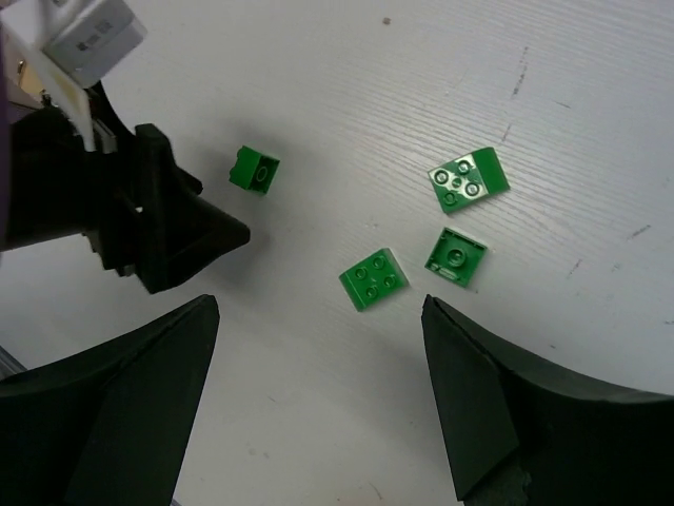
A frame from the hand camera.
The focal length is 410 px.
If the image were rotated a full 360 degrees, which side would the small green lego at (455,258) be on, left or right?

Right

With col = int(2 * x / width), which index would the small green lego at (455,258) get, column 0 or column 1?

Column 1

